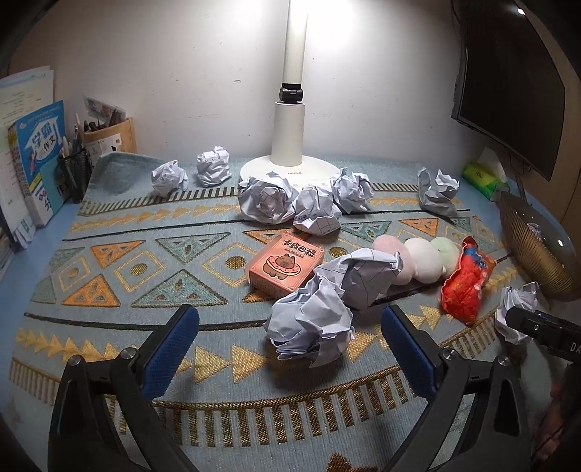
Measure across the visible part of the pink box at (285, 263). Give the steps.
Actual span ≈ 5.8 cm
Edges: (258, 289), (307, 243)
Span in the image = √((307 - 258)² + (289 - 243)²) = 67 px
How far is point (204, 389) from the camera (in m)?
0.112
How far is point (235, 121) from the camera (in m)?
0.340
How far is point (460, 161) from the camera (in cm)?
46.3
